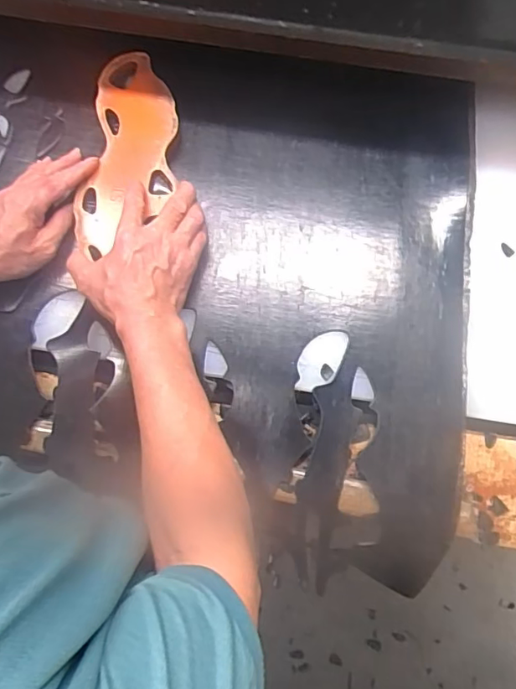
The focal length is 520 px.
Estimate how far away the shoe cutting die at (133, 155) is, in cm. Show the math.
Opposite edges: (143, 52), (102, 256)
True size ≈ 22.6 cm
Size in pixels = √((143 − 102)² + (256 − 52)²) = 208 px
Distance from the camera = focal length × true size / size in pixels = 520 × 22.6 / 208 = 56.5 cm
